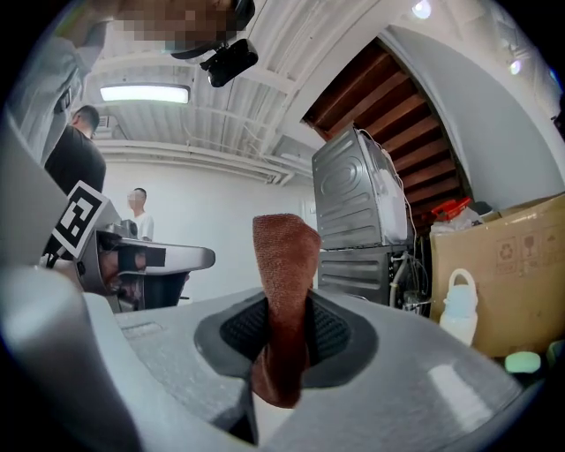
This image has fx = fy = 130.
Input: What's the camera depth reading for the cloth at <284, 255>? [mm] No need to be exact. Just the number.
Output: 90
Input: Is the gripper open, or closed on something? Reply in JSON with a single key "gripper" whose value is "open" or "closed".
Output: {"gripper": "closed"}
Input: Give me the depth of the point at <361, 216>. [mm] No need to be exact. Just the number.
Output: 679
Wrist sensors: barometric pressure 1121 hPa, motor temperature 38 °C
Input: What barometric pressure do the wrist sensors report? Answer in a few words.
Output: 1121 hPa
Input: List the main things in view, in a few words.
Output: Brown cloth, stacked machines, cardboard box, white bottle, people
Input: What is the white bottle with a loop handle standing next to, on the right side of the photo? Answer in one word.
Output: Box
